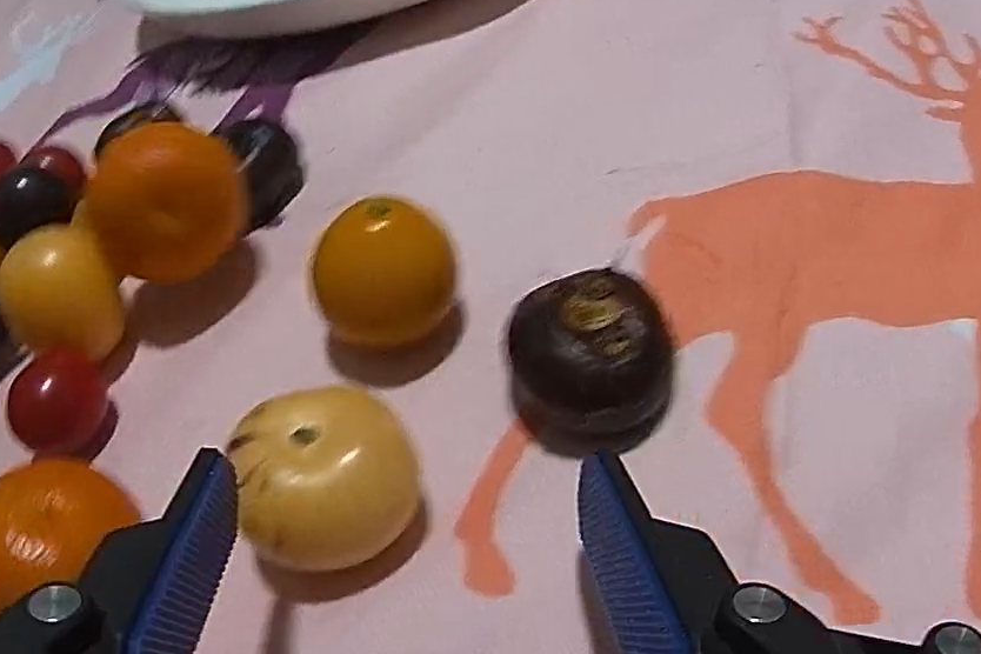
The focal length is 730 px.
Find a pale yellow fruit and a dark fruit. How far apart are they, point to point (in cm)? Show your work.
Pale yellow fruit: pixel (329, 479), depth ≈ 13.5 cm
Dark fruit: pixel (587, 361), depth ≈ 14.9 cm
Gap across the image ≈ 5.7 cm
Depth gap = 14.9 - 13.5 = 1.4 cm
Distance = √(gap across the image² + depth gap²) = √(5.7² + 1.4²) = 5.9 cm
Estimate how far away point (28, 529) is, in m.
0.131
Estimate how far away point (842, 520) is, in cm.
12.7
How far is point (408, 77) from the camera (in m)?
0.278
